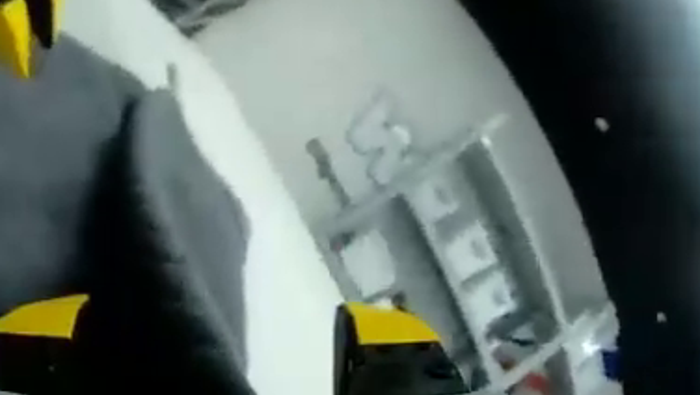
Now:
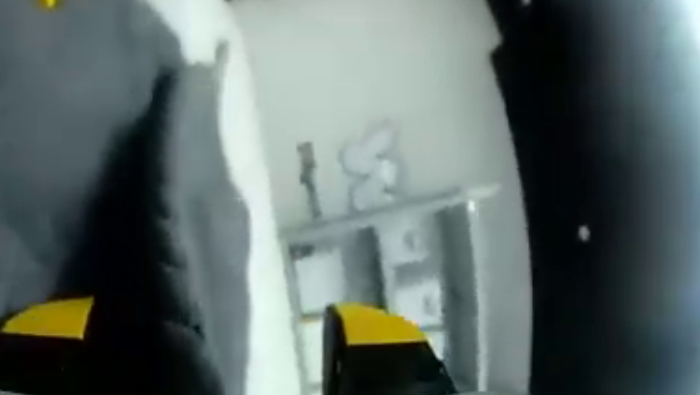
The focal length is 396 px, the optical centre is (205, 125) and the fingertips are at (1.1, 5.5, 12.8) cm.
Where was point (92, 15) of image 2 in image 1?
[60, 74]
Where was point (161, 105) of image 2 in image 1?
[129, 123]
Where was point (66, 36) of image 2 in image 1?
[45, 93]
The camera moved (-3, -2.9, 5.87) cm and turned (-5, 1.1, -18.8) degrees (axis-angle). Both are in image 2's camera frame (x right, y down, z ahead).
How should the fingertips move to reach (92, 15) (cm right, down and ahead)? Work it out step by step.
Same point in image 1: (60, 74)
Lens distortion: too large to triangulate
Depth by eye ≈ 16.3 cm
Right of the camera ≈ -5.0 cm
Down from the camera ≈ -4.8 cm
From the fingertips = (right, down, depth) - fingertips = (-5.0, -4.8, 16.3) - (1.1, 5.5, 12.8) = (-6.1, -10.3, 3.5) cm
Between the fingers? no
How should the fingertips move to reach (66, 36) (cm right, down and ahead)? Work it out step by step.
Same point in image 1: (45, 93)
Lens distortion: too large to triangulate
Depth by eye ≈ 13.8 cm
Right of the camera ≈ -5.2 cm
Down from the camera ≈ -3.3 cm
From the fingertips = (right, down, depth) - fingertips = (-5.2, -3.3, 13.8) - (1.1, 5.5, 12.8) = (-6.3, -8.8, 1.0) cm
Between the fingers? no
